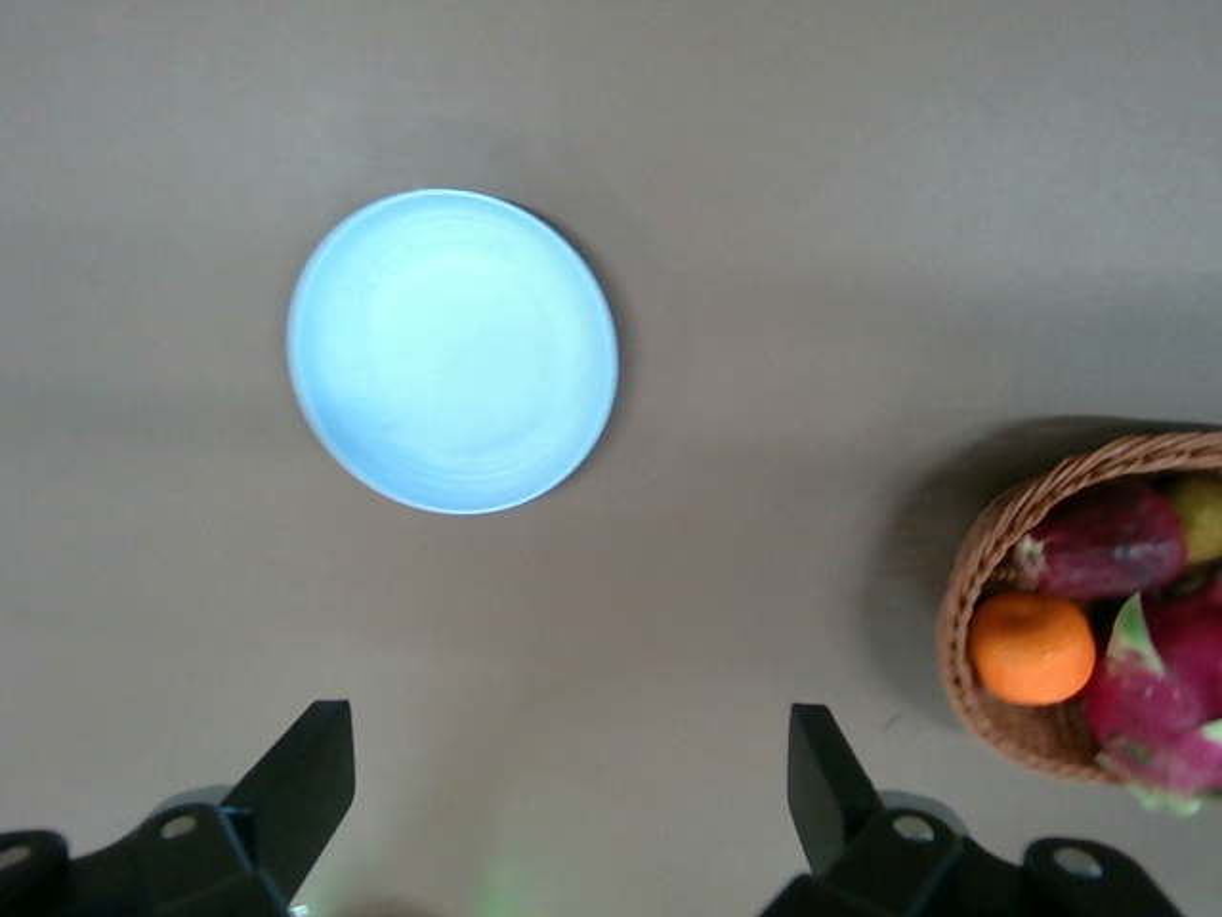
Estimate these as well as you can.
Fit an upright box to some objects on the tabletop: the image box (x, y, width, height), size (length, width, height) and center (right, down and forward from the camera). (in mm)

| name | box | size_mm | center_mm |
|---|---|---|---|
| light blue plate | [286, 189, 333, 325] | [196, 192, 20] | [-97, -63, 463] |

